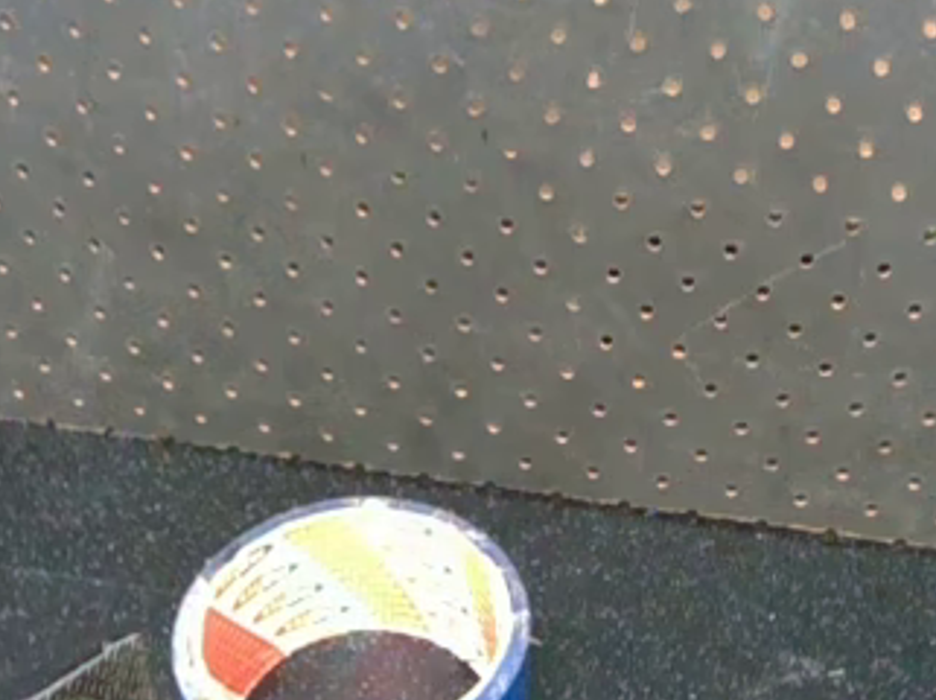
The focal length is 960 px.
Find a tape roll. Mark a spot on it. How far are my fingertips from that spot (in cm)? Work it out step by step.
Where the fingertips would meet: pixel (586, 644), depth: about 9.9 cm
Tape roll: pixel (360, 602), depth: about 30.2 cm
Forward = object depth - fingertip depth = 30.2 - 9.9 = 20.3 cm
Right of the fingertips: about -7.1 cm
Down from the fingertips: about 4.9 cm
Total distance = sqrt(forward^2 + right^2 + down^2) = sqrt(20.3^2 + (-7.1)^2 + 4.9^2) = 22.1 cm
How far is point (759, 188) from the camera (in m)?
0.312
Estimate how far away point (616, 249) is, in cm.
32.7
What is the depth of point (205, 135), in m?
0.335
